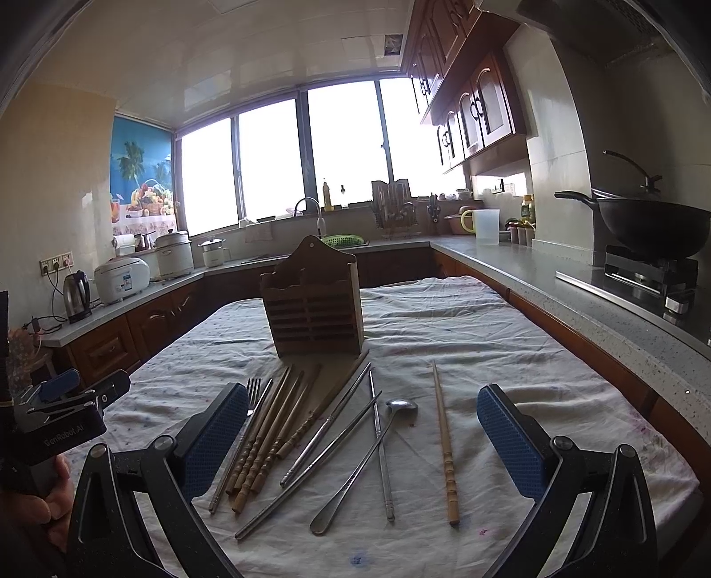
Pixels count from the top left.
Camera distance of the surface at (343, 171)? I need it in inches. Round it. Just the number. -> 81
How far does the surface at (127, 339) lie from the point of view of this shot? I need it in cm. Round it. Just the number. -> 90
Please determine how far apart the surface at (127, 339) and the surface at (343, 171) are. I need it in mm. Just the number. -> 1924
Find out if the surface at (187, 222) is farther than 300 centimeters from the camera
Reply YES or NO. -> NO
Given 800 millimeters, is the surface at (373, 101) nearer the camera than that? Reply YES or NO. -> NO
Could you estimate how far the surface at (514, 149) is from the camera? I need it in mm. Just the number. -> 986
